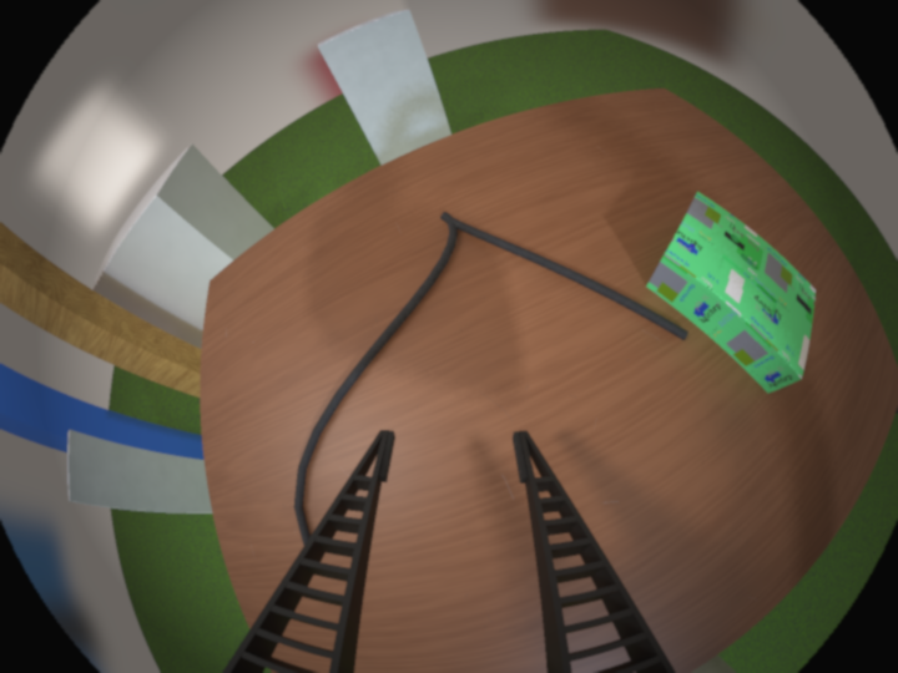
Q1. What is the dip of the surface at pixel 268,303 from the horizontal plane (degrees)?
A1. 0

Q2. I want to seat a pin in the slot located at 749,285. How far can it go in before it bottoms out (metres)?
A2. 0.003

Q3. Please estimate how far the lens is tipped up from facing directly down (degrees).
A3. 26

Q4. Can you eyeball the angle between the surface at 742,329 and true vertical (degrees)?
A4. 0

